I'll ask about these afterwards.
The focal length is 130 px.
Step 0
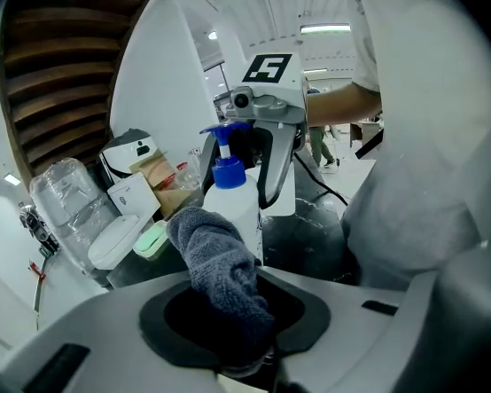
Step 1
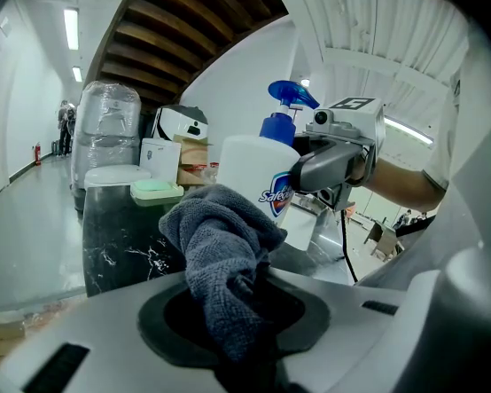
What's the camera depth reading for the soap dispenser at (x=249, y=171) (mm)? 96 millimetres from the camera.
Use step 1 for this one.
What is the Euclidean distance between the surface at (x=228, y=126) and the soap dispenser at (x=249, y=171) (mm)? I get 1462 millimetres.
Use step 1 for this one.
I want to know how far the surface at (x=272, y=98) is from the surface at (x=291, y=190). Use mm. Best guess: 1372 millimetres.
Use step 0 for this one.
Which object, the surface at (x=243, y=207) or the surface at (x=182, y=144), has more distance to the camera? My answer is the surface at (x=182, y=144).
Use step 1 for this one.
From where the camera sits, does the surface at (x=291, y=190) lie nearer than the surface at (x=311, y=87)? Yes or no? Yes
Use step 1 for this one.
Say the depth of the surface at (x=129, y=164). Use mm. About 903 millimetres.
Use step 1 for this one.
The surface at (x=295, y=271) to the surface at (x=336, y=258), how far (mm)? Estimated: 138 millimetres.
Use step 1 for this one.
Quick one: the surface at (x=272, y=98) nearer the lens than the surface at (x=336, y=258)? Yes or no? No
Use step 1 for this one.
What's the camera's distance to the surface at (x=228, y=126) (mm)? Close to 1349 millimetres.
